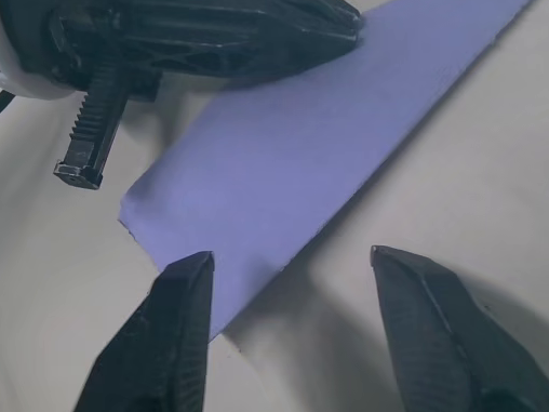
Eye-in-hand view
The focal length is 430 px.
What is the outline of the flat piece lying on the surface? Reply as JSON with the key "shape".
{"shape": "rectangle"}
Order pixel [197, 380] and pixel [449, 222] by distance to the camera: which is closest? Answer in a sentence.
Depth-wise, of pixel [197, 380] and pixel [449, 222], the nearer is pixel [197, 380].
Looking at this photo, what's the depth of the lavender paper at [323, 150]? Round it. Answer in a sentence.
The camera depth at the lavender paper at [323, 150] is 12 cm.
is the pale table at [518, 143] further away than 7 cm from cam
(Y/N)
Y.
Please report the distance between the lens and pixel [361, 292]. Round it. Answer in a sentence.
Pixel [361, 292] sits 11 cm from the camera.
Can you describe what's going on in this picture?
A flat lavender sheet lies diagonally on a pale, plain surface. A black object with a ridged part sticking out rests over its upper left portion, and two dark gripper fingers reach in from the bottom edge. Soft shadows fall across the surface.
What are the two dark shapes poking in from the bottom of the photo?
They are the fingers of the gripper.
